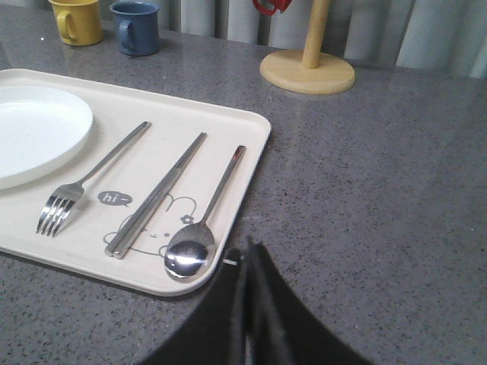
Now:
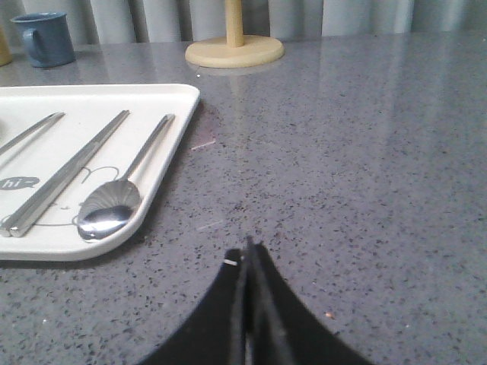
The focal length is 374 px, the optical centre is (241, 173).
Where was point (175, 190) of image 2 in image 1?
[240, 237]
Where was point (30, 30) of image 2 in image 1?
[126, 23]
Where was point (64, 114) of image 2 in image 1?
[151, 124]
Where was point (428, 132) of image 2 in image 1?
[472, 222]
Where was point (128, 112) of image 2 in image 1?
[205, 135]
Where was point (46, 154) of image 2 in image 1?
[136, 171]
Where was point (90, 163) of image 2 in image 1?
[173, 190]
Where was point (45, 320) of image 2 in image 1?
[139, 344]
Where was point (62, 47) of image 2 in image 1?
[150, 40]
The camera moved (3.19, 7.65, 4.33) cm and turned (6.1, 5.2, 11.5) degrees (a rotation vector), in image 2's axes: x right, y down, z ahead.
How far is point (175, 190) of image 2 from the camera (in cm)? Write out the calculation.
In image 1: (240, 237)
Lens distortion: small
Corrected for the turn = (240, 237) rotated by (-6.1, -5.2, -11.5) degrees = (223, 281)
Disparity in y = 281 − 190 = 91 px
Pixels from centre = 281 − 173 = 108 px
Depth = (focal length × move down − pixels from centre × move ahead) ÷ disparity = (374 × 7.65 − 108 × 4.33) ÷ 91 = (2861.1 − 467.64) ÷ 91 = 2393.46 ÷ 91 = 26.3 cm
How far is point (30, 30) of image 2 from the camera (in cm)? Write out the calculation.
In image 1: (126, 23)
Lens distortion: small
Corrected for the turn = (126, 23) rotated by (-6.1, -5.2, -11.5) degrees = (68, 92)
Disparity in y = 92 − 30 = 62 px
Pixels from centre = 92 − 173 = -81 px
Depth = (focal length × move down − pixels from centre × move ahead) ÷ disparity = (374 × 7.65 − (-81) × 4.33) ÷ 62 = (2861.1 − (-350.73)) ÷ 62 = 3211.83 ÷ 62 = 51.8 cm
